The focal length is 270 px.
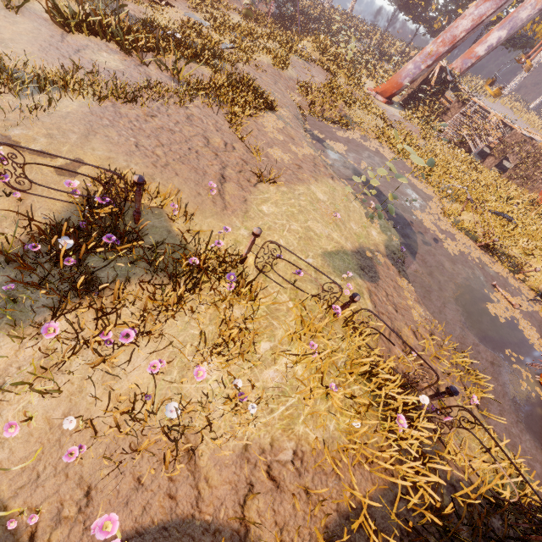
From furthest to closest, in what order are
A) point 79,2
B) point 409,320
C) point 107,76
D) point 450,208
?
point 450,208, point 79,2, point 107,76, point 409,320

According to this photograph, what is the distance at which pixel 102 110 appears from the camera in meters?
6.50

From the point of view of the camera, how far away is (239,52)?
13.9 meters

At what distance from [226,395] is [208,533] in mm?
1267

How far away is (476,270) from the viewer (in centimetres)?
1066

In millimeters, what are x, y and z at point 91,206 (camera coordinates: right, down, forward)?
(-2968, -1068, 4469)

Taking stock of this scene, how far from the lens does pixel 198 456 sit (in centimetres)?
303

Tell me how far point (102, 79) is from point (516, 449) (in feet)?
41.6

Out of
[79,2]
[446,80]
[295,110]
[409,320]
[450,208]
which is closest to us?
[409,320]

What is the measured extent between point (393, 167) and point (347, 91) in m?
13.5

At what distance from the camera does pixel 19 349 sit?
3203mm

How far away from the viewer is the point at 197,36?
12.4 meters

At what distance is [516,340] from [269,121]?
11.1 meters

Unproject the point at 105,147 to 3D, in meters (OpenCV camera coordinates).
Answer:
(-3.52, -2.62, 5.75)

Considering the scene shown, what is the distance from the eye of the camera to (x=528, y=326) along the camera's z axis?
948cm

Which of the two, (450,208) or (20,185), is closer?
(20,185)

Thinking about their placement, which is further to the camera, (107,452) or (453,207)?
(453,207)

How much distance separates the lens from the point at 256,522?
2.75 meters

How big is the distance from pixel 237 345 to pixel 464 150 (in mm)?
25514

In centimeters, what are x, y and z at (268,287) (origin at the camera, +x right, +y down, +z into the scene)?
(-4, 30, 500)

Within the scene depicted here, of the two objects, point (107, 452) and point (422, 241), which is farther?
point (422, 241)

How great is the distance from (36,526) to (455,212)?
54.2ft

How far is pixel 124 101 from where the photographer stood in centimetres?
700
